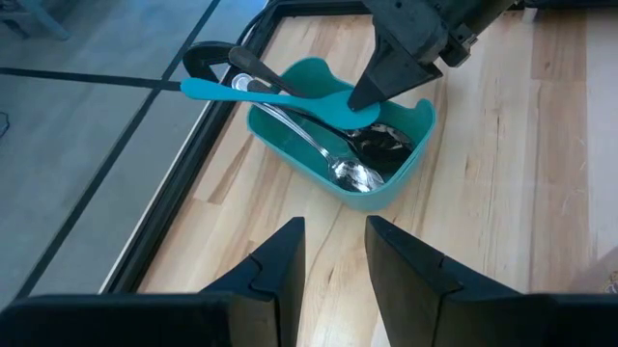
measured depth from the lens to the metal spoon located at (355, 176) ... 270 millimetres
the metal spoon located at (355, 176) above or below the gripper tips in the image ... Above
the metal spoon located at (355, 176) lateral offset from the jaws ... Right: 28 millimetres
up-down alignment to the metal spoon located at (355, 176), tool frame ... Down: 37 millimetres
